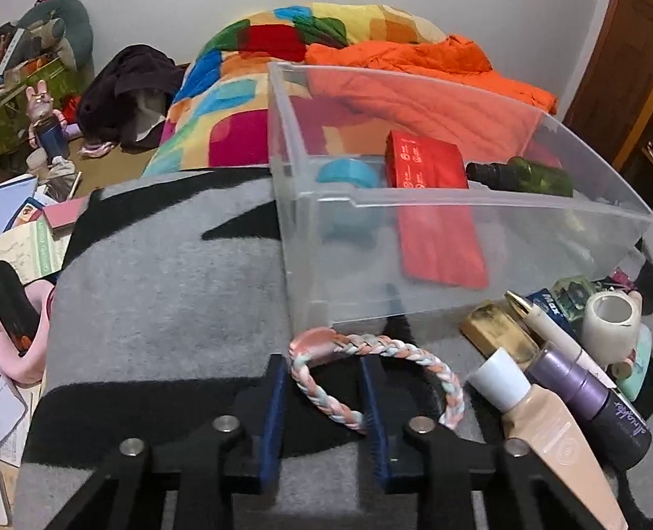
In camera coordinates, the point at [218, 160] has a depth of 0.354 metres.
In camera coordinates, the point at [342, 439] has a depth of 0.106 metres.
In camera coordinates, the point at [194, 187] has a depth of 0.201 metres.
